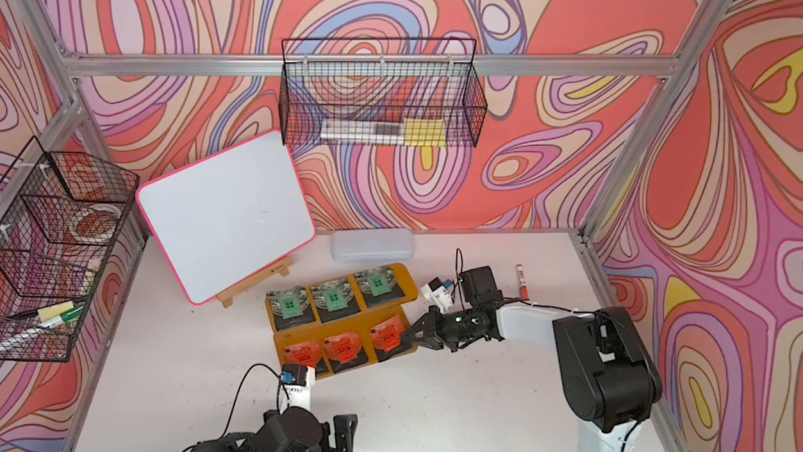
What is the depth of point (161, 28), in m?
0.875
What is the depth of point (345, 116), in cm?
102.0
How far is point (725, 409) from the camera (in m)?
0.824
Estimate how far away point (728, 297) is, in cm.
80.8
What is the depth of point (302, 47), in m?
0.915
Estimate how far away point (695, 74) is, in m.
0.897
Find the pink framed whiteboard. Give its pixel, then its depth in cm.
(205, 214), 91.4 cm
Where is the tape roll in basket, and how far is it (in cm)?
(100, 222), 88.6 cm
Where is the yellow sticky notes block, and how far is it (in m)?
(414, 129), 0.930 m
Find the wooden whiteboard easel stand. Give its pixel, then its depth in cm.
(226, 299), 104.2 cm
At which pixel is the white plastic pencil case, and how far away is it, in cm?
(357, 245), 120.7 cm
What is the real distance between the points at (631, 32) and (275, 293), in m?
0.840
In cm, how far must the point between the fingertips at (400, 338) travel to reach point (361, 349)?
8.8
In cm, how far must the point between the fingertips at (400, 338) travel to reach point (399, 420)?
16.5
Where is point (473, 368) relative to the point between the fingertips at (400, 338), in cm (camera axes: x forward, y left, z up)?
0.8, -15.3, -6.4
